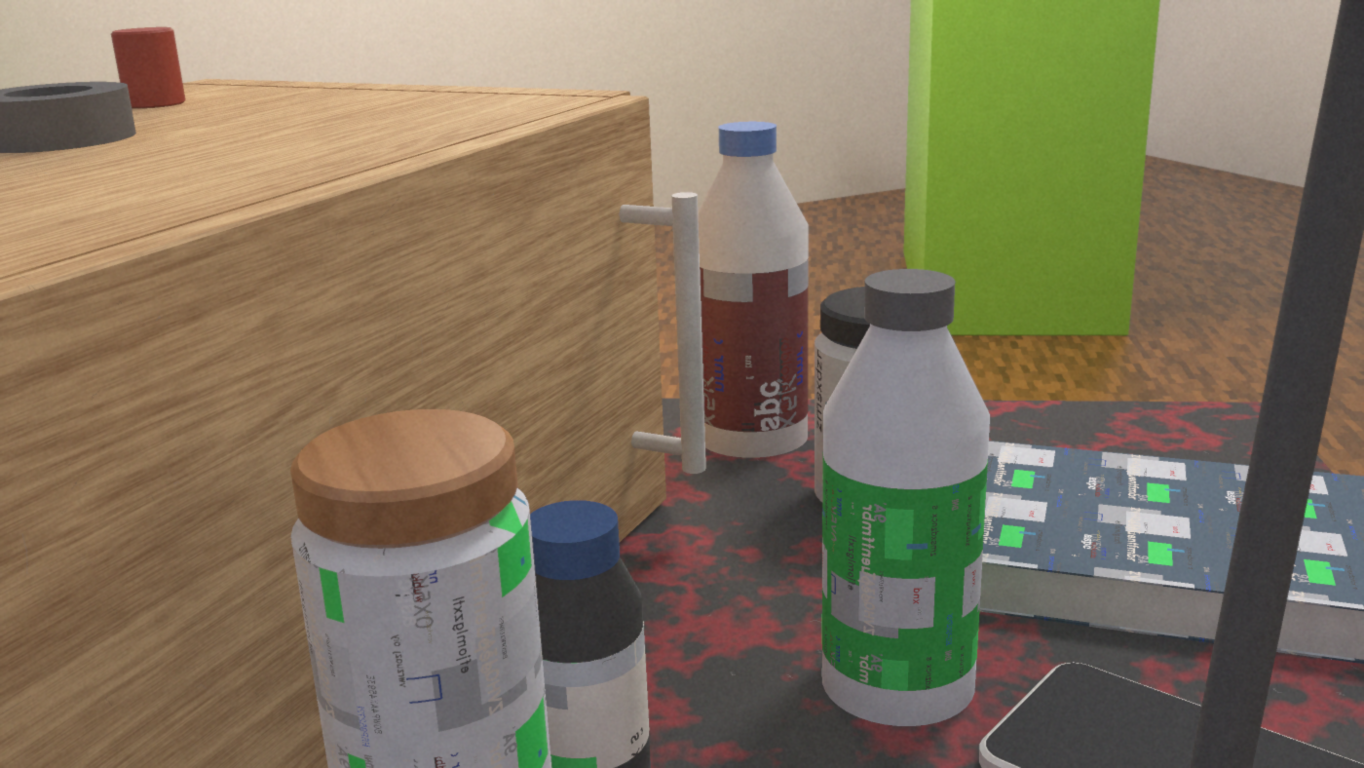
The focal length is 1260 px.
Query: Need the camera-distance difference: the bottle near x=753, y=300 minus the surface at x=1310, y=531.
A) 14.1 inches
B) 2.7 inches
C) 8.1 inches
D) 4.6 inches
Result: D
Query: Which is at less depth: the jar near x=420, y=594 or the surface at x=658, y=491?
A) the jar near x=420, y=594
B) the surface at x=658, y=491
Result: A
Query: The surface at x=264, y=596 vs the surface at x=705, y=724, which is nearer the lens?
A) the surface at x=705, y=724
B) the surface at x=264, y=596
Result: B
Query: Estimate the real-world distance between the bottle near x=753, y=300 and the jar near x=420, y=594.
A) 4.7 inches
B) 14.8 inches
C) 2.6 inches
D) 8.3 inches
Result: B
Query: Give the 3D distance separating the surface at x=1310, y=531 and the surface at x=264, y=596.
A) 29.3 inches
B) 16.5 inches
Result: B
